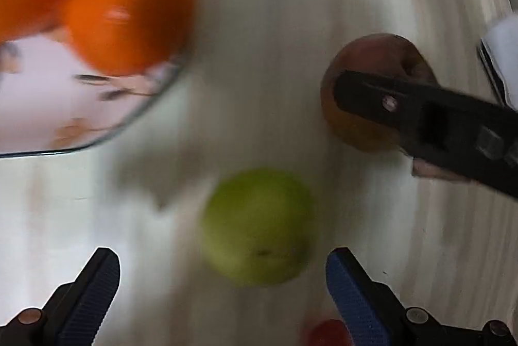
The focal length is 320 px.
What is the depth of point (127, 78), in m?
0.149
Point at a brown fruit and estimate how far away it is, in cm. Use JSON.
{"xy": [392, 55], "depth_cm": 12.5}
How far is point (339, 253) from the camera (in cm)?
10.8
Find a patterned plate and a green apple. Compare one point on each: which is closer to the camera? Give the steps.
Patterned plate: pixel (48, 104), depth ≈ 14.8 cm
Green apple: pixel (257, 218), depth ≈ 12.2 cm
Compare the depths: 12.2 < 14.8
Closer to the camera: green apple
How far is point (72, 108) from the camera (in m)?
0.148
